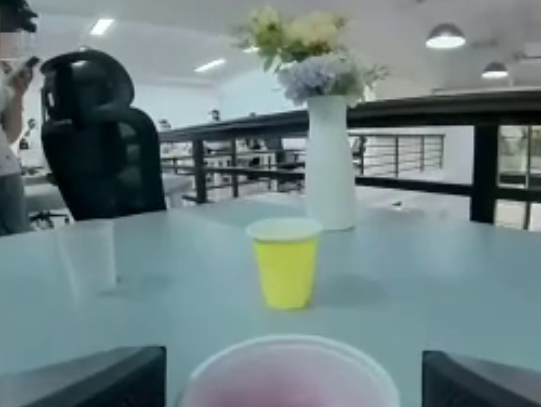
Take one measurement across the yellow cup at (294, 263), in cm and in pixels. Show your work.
True span ~ 5.7 cm
Edge pixels: (256, 263), (317, 263)
Span in pixels = 317 - 256 = 61 px
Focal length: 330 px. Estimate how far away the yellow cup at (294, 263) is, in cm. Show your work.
Depth = focal length * true span / span in pixels = 330 * 5.7 / 61 = 30.8 cm
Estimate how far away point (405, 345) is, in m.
0.247
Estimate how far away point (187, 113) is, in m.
4.799
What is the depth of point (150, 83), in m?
4.414
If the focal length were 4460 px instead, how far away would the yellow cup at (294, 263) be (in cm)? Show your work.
Depth = focal length * true span / span in pixels = 4460 * 5.7 / 61 = 416.8 cm
